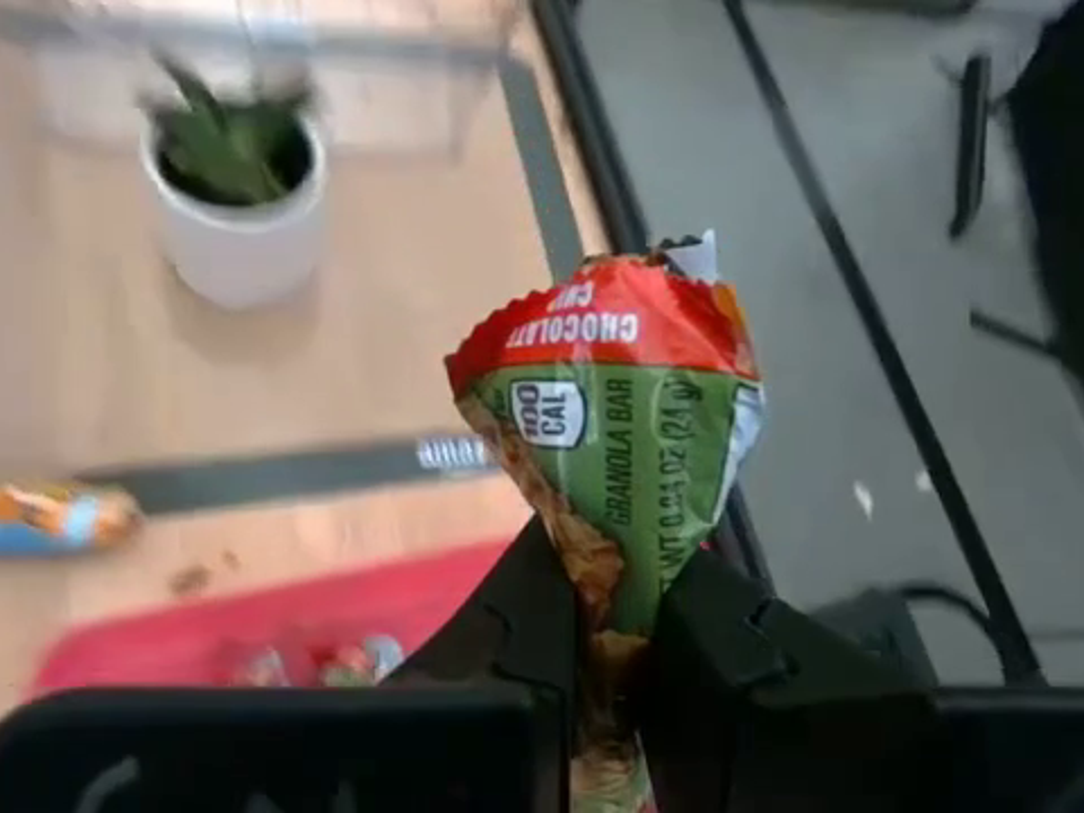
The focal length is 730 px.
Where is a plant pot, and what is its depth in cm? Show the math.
Position in the image: (245, 249)
Opposite edges: (161, 221), (323, 209)
Span in the image = √((323 − 161)² + (221 − 209)²) = 162 px
Real span ≈ 7.0 cm
Distance = focal length × real span / span in the image = 730 × 7.0 / 162 = 31.5 cm
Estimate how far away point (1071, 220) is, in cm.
184.8
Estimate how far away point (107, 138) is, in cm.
38.1
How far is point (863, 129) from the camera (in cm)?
195.1
